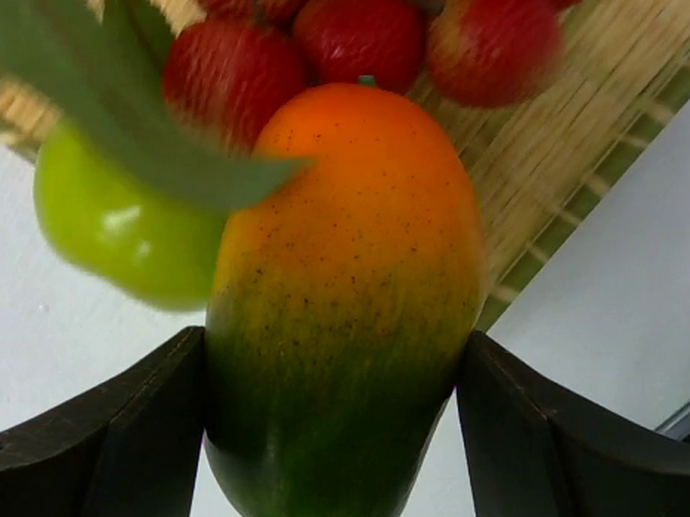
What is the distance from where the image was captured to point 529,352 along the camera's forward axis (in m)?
0.226

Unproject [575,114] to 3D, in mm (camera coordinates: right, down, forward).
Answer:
(78, -49, 198)

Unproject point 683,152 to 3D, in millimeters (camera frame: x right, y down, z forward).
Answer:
(118, -37, 203)

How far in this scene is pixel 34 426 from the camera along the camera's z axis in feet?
0.281

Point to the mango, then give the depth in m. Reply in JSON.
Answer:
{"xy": [347, 265], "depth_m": 0.111}

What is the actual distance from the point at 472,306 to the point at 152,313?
0.528 ft

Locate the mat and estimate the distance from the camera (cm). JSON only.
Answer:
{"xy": [576, 132], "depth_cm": 19.9}

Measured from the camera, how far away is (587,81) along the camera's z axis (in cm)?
19.5

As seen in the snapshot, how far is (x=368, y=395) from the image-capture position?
0.116 meters

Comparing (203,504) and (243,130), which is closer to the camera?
(243,130)

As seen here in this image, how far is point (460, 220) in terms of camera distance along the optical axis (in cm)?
11.9

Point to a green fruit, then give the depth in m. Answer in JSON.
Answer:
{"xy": [118, 220], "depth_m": 0.161}

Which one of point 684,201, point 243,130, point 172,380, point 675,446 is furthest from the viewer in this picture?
point 684,201

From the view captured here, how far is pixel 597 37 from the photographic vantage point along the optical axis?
19.1 cm

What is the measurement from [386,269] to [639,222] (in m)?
0.140

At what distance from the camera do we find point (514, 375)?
108 millimetres

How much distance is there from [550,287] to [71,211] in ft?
0.545

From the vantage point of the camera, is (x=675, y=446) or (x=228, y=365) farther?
(x=228, y=365)

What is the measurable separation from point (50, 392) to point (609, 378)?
0.238 metres

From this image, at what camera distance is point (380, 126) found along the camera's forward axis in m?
0.118
